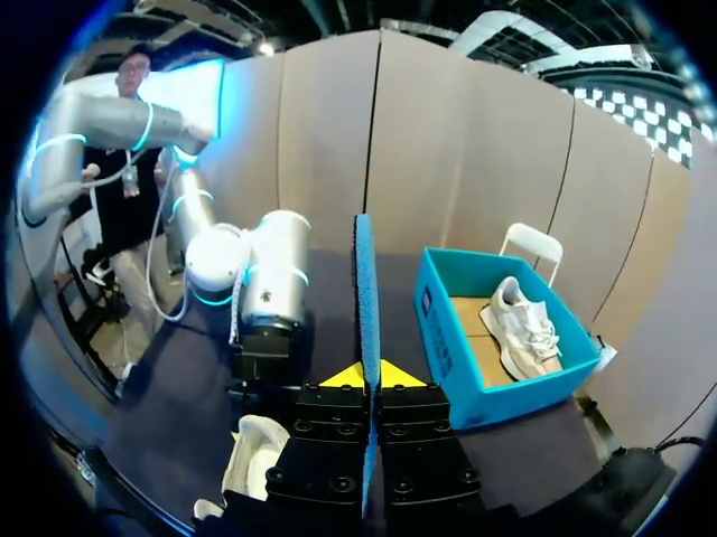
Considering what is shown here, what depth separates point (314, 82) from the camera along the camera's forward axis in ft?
3.765

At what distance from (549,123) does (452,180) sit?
0.916 meters

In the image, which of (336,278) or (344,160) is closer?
(336,278)

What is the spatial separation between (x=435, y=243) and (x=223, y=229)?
1.622m

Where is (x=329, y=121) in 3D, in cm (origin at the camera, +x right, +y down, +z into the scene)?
(-28.5, -99.0, 126.6)

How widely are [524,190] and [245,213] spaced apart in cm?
222.2

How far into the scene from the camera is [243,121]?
1.321 meters

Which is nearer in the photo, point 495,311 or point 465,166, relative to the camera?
point 495,311

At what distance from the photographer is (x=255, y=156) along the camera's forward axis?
151.8 cm

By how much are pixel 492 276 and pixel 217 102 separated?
1916mm

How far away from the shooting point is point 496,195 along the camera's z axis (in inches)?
56.99

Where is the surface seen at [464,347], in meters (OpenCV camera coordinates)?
(0.125, 0.100, 0.300)

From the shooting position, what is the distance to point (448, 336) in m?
0.358

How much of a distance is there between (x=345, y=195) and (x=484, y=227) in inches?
40.47

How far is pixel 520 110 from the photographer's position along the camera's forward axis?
1.080 m

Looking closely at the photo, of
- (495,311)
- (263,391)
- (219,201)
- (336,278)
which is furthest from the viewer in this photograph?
(219,201)

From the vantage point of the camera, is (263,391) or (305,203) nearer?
(263,391)

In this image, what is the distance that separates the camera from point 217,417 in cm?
27.7

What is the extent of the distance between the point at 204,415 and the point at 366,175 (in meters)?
1.425

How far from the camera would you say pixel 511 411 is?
0.293 meters

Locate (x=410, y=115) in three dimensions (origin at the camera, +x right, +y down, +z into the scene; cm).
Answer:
(22.2, -97.8, 119.7)

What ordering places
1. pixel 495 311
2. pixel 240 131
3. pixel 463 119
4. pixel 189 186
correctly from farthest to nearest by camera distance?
pixel 240 131 > pixel 463 119 > pixel 495 311 > pixel 189 186

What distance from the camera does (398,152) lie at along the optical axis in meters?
1.327
